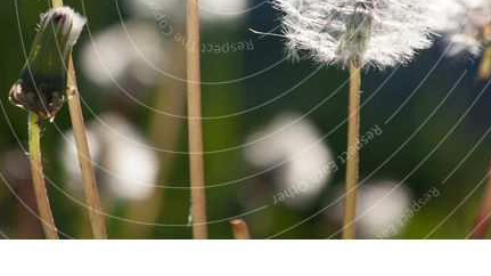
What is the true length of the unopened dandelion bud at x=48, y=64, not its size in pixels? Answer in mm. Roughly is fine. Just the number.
27

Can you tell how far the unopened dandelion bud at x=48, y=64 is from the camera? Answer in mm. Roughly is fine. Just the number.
331

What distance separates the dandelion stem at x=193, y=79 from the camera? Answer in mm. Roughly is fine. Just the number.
384

